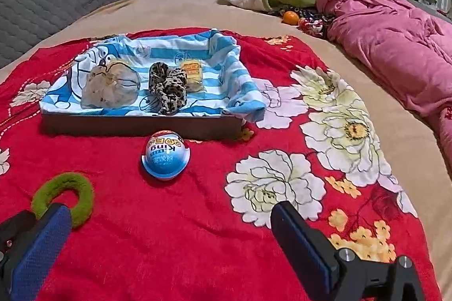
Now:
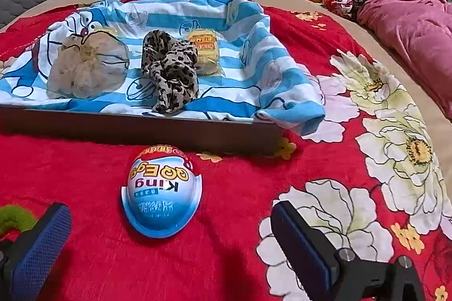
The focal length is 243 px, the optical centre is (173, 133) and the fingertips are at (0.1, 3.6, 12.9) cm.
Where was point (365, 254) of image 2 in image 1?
[302, 193]
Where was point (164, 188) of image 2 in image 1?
[167, 149]
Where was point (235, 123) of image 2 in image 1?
[209, 117]
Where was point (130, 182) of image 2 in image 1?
[147, 149]
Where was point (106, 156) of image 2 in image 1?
[129, 143]
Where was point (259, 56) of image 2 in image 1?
[229, 76]
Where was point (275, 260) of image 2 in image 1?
[237, 194]
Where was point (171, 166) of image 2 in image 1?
[171, 139]
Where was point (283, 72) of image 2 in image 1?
[242, 84]
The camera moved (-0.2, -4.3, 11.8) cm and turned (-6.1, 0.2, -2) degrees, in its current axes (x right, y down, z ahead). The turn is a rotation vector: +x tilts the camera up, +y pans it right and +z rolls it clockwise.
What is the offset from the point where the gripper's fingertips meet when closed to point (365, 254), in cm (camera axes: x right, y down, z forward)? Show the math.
Same point in image 1: (302, 193)
Lens distortion: too large to triangulate
Estimated depth ≈ 11.6 cm
Right of the camera ≈ 13.8 cm
Down from the camera ≈ 8.7 cm
Offset = (right, down, depth) - fingertips = (13.8, 8.7, 11.6) - (0.1, 3.6, 12.9) = (13.7, 5.1, -1.3) cm
Would the fingertips close on that exact spot? no
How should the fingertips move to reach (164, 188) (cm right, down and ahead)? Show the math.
Same point in image 1: (167, 149)
Lens distortion: small
Without the rotation = (167, 149) rotated by (6.1, -0.2, 2) degrees = (166, 123)
Parallax in y = 123 - 188 = -65 px
Pixels from centre = 123 - 133 = -10 px
Depth = (focal length × move down - pixels from centre × move ahead) / parallax = (243 × (-4.3) - (-10) × 11.8) / (-65) = (-1044.9 - (-118)) / (-65) = -926.9 / (-65) = 14.3 cm
Right of the camera = (x - centre x) × depth / focal length = (164 - 173) × 14.3 / 243 = -0.5 cm
Down from the camera = (y - centre y) × depth / focal length = (188 - 133) × 14.3 / 243 = 3.2 cm
Offset = (right, down, depth) - fingertips = (-0.5, 3.2, 14.3) - (0.1, 3.6, 12.9) = (-0.6, -0.4, 1.4) cm
Would the fingertips close on that exact spot? maybe
